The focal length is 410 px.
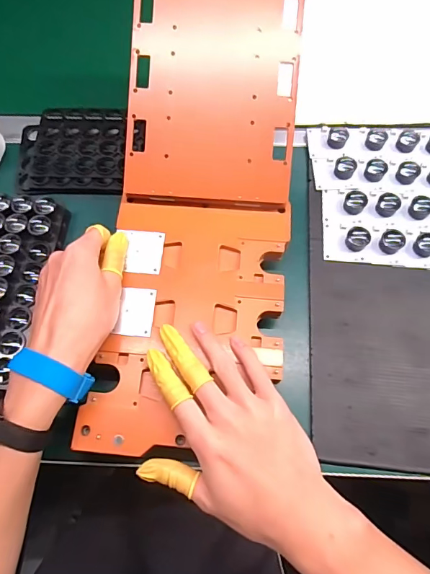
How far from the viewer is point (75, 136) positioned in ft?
1.510

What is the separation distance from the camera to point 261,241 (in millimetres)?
392

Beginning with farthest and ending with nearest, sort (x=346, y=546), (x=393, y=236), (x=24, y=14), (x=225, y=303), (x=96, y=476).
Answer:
1. (x=24, y=14)
2. (x=96, y=476)
3. (x=393, y=236)
4. (x=225, y=303)
5. (x=346, y=546)

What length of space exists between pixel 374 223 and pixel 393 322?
0.349 ft

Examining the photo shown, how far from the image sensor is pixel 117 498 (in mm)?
501

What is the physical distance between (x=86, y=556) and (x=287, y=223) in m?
0.440

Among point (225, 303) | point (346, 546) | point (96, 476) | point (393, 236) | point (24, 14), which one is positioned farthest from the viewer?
point (24, 14)

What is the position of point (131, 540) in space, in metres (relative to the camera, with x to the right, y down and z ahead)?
(-0.096, 0.290, 0.469)

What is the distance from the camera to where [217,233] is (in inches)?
15.52

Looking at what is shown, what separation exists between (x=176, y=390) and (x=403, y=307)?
0.770 feet

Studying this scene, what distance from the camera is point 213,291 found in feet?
1.221

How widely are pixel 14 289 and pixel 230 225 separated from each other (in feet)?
0.708

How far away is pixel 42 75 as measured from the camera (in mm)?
965

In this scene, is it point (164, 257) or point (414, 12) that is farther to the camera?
point (414, 12)

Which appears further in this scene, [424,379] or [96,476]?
[96,476]

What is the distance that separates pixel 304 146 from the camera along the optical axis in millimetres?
476

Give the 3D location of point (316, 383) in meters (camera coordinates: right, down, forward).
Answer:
(0.090, 0.086, 0.368)

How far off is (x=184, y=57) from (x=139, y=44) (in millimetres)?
45

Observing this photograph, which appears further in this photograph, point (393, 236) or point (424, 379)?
point (393, 236)

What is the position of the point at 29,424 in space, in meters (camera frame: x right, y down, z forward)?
(-0.131, 0.097, 0.284)

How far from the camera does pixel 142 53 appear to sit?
1.250ft

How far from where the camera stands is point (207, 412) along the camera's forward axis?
309 mm

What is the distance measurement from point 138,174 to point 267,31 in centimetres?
18.0
